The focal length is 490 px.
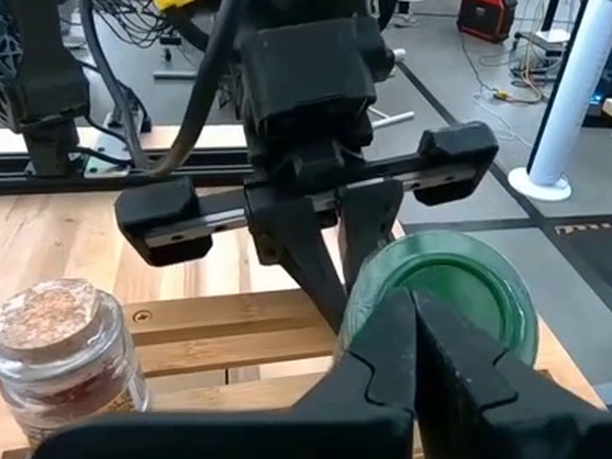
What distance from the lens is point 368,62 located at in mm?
210

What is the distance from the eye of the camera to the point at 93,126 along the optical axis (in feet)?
2.150

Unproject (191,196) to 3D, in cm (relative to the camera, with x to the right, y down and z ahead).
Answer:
(-5.1, -1.5, 23.3)

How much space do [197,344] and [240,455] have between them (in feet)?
0.629

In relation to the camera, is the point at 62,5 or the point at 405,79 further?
the point at 405,79

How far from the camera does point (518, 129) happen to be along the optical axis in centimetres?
271.5

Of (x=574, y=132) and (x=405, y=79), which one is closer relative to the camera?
(x=574, y=132)

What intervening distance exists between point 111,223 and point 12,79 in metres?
0.175

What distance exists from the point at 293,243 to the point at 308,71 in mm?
72

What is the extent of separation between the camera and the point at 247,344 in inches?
8.61

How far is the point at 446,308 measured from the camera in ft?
0.302

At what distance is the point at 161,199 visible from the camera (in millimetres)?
230

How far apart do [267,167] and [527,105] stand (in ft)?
10.727

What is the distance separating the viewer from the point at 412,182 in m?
0.244

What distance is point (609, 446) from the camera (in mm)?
33

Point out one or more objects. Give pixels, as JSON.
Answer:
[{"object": "round glass jar", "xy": [55, 350]}]

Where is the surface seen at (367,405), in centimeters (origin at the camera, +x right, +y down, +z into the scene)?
(0.8, 2.1, 5.9)

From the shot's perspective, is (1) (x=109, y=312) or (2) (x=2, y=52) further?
(2) (x=2, y=52)
